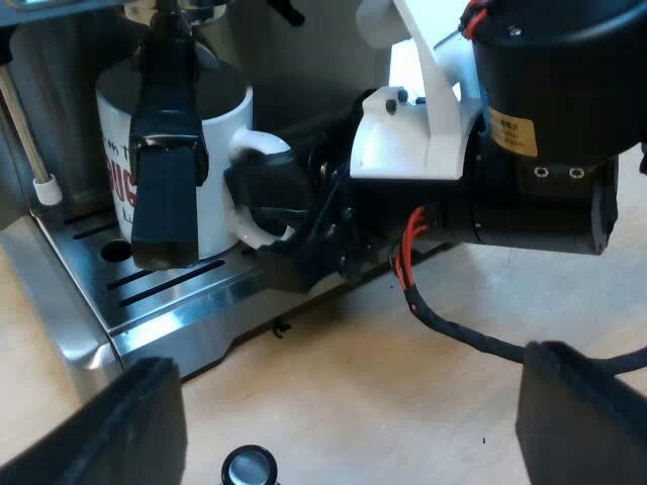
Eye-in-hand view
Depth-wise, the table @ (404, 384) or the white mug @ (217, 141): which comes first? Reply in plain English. The table @ (404, 384) and the white mug @ (217, 141) differ in depth, and the closer of them is the white mug.
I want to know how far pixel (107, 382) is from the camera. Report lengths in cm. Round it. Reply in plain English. Pixel (107, 382) appears at a camera distance of 32 centimeters.
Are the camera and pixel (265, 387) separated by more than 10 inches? yep
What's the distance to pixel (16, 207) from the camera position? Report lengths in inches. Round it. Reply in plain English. The camera is separated from pixel (16, 207) by 15 inches.
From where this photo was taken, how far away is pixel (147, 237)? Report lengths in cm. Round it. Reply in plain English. From the viewpoint of this photo, pixel (147, 237) is 19 centimeters away.
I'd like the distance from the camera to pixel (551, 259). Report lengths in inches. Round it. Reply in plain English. Pixel (551, 259) has a depth from the camera of 19 inches.
